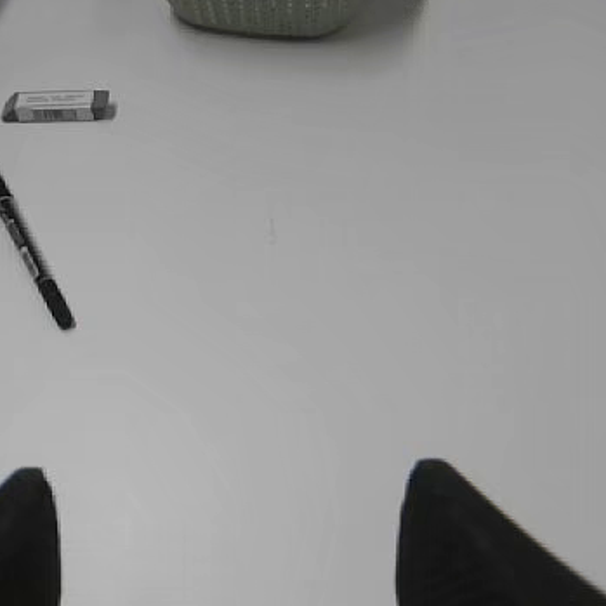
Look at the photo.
Input: Project the fingertip-to-eraser @ (x=37, y=106) vector onto the approach axis: how long is it? Use cm.
Output: 41.0 cm
Input: If the gripper were to line up with the eraser @ (x=37, y=106), would it shift left or right?
Output: left
Input: Lateral offset, tool tip to the basket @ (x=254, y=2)? Use cm.
Output: right 2.2 cm
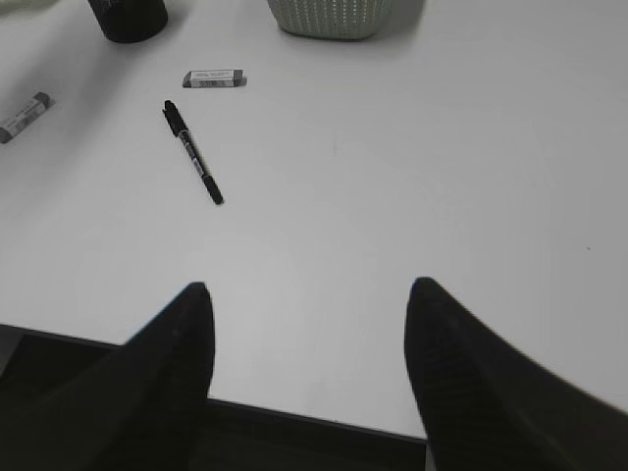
Input: Project the fingertip-to-eraser @ (x=197, y=78) vector onto the approach axis: how long is it? Use cm.
Output: 41.1 cm
Input: If the gripper were to line up with the eraser @ (x=197, y=78), would it shift left or right?
Output: left
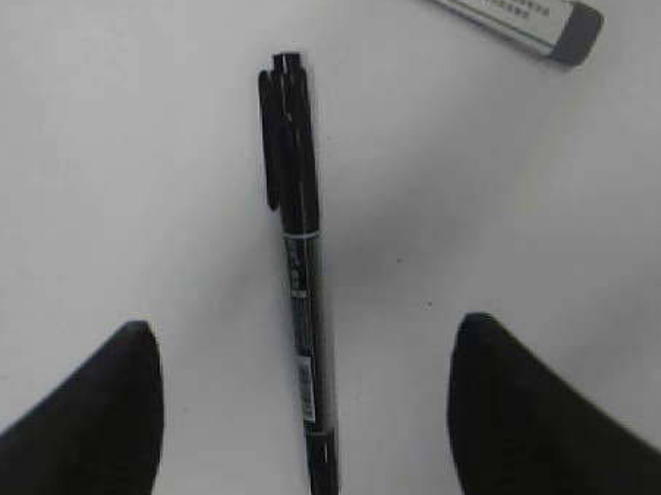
Input: Project the fingertip-to-pen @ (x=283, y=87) vector onto the approach axis: how long is it? Use cm.
Output: 8.9 cm
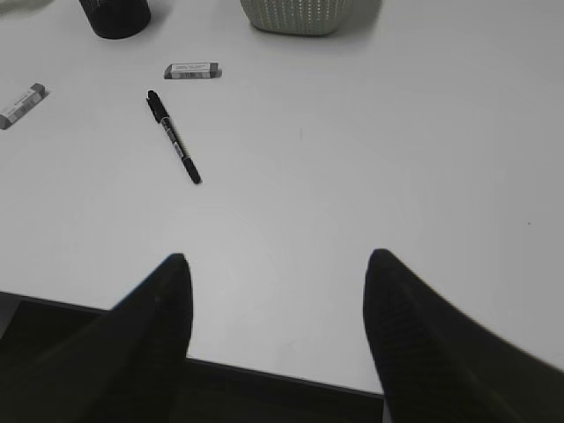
Input: Project the fingertip-to-eraser @ (x=177, y=70) vector onto the approach axis: how long is it? Use cm.
Output: 42.0 cm
